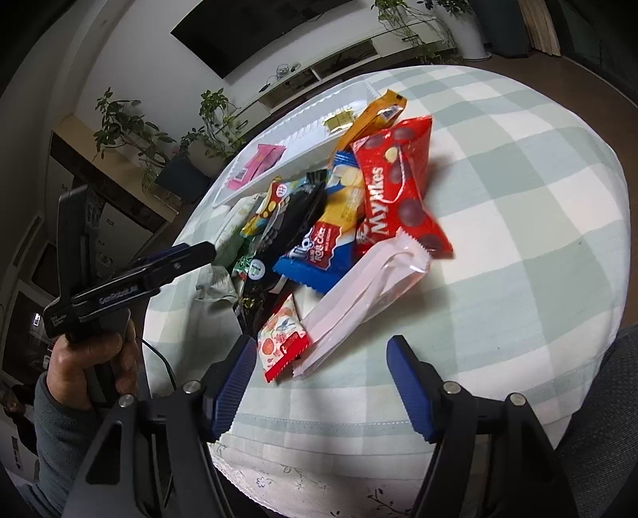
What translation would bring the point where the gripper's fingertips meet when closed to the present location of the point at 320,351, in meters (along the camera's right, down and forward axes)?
(0.000, 0.008, 0.012)

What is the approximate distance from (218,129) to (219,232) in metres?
1.999

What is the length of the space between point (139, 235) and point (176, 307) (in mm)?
3381

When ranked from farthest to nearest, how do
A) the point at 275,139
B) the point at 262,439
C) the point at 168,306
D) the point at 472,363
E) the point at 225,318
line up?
the point at 275,139 > the point at 168,306 > the point at 225,318 > the point at 262,439 > the point at 472,363

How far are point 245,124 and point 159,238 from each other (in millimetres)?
1873

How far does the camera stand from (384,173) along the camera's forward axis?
144 millimetres

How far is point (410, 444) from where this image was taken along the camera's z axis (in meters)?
0.096

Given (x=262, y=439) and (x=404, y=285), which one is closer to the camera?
(x=404, y=285)

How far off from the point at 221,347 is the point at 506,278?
0.240 metres

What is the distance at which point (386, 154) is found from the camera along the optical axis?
145mm

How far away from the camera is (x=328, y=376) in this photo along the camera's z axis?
0.146 meters

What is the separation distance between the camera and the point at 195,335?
254mm

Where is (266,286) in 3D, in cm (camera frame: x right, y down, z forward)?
(-4.1, 0.8, 18.4)

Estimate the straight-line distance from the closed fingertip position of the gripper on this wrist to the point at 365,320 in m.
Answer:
0.027

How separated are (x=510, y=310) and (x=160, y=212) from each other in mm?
3160

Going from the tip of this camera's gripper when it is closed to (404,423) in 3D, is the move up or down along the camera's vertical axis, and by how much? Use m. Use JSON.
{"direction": "down", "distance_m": 0.040}

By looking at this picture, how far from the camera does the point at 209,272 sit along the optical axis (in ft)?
0.754

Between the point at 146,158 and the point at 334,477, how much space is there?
2809 millimetres

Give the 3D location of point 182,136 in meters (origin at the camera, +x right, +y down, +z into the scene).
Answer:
(-1.332, -1.358, 1.812)

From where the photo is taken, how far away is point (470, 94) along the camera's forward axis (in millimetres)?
194

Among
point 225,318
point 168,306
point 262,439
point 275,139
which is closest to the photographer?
point 262,439

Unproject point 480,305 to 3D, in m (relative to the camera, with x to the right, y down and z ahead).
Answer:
(0.090, 0.016, 0.115)

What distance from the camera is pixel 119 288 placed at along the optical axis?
0.120m

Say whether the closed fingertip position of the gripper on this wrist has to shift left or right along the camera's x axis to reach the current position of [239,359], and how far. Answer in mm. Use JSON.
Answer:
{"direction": "left", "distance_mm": 33}

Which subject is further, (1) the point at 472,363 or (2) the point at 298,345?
(2) the point at 298,345

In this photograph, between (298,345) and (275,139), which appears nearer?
(298,345)

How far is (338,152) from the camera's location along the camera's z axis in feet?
0.656
